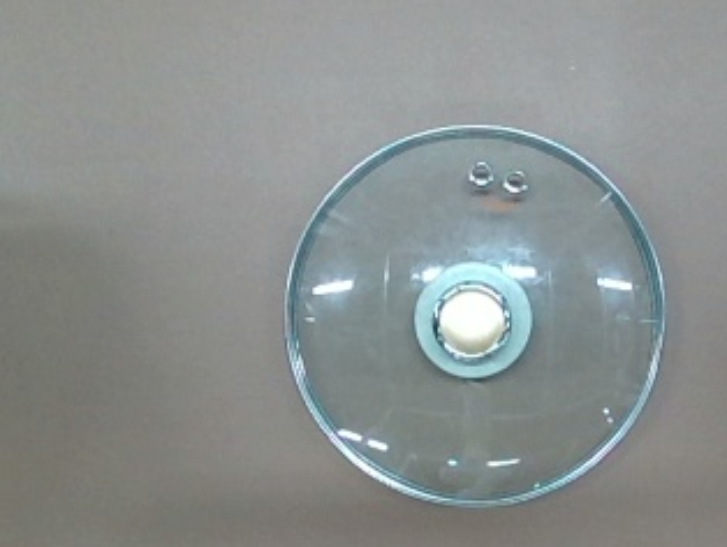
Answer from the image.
The camera is separated from the lid seen at (x=475, y=318) by 20.6 inches.
From the viewpoint of this photo, the point at (x=366, y=144) is 22.7 inches away.
Taking depth into account, the lid seen at (x=475, y=318) and the point at (x=3, y=221) are 12.3 inches apart.
The point at (x=596, y=237) and the point at (x=248, y=52) are 9.7 inches apart.
